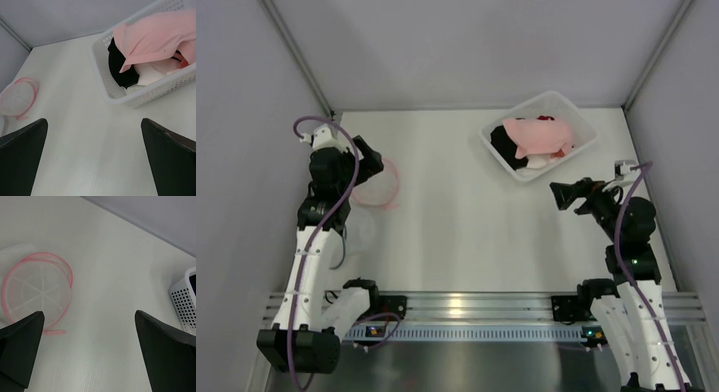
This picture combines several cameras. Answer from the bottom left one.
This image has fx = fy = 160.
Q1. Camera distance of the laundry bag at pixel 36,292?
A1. ~37.9 cm

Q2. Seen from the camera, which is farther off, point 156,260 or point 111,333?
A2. Point 156,260

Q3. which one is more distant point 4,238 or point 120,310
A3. Point 120,310

